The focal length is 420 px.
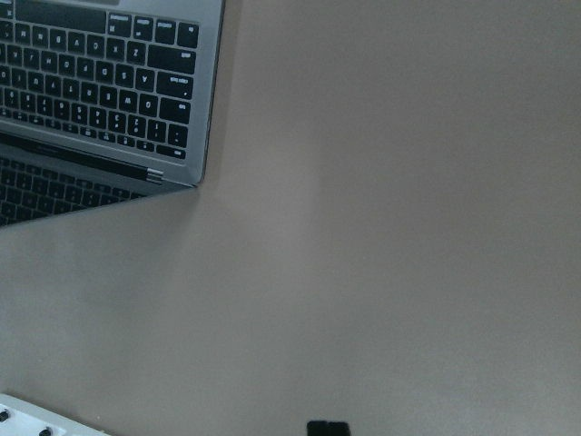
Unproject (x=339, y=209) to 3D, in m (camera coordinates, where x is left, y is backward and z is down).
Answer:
(-0.036, -0.314, -0.005)

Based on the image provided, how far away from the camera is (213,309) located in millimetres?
369

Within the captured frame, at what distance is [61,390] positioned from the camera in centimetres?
45.5

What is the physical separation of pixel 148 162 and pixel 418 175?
0.705ft

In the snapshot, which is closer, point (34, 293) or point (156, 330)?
point (156, 330)

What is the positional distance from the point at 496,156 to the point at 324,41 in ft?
0.455

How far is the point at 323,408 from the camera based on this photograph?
1.168ft

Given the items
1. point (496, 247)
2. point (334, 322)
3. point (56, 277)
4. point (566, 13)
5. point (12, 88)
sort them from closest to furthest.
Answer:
point (566, 13) < point (496, 247) < point (334, 322) < point (12, 88) < point (56, 277)

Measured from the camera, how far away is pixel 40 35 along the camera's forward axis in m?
0.353

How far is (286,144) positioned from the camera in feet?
1.036

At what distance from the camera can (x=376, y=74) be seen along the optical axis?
11.21 inches

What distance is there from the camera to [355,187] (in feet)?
1.006

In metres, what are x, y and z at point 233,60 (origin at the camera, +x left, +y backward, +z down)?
(0.043, -0.314, -0.117)

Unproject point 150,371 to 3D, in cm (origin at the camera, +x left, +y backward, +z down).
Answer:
(13.8, -40.8, 15.1)

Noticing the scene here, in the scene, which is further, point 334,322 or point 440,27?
point 334,322

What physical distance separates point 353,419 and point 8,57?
1.417 feet

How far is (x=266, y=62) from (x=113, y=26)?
12.9 centimetres

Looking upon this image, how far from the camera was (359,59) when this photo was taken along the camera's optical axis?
0.286 m

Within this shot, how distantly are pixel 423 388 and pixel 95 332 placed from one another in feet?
1.027

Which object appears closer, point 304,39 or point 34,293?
point 304,39

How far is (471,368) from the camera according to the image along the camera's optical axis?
30.9cm

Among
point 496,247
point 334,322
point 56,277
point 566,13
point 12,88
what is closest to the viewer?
point 566,13

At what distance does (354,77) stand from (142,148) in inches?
7.11
